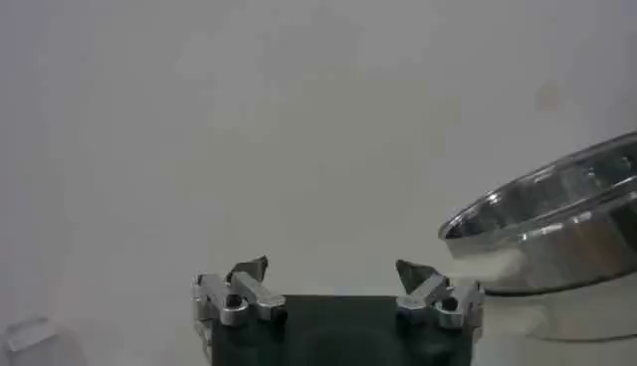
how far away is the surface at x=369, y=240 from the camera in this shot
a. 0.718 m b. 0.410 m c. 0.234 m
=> a
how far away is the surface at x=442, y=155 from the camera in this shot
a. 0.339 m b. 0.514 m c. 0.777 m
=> c
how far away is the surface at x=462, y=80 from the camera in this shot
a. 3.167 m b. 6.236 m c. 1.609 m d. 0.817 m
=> d
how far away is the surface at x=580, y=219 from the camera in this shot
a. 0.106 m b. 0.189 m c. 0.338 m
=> c
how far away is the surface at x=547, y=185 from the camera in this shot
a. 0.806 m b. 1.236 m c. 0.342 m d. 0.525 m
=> d
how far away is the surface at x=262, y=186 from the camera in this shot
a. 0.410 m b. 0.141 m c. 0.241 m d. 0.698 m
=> d
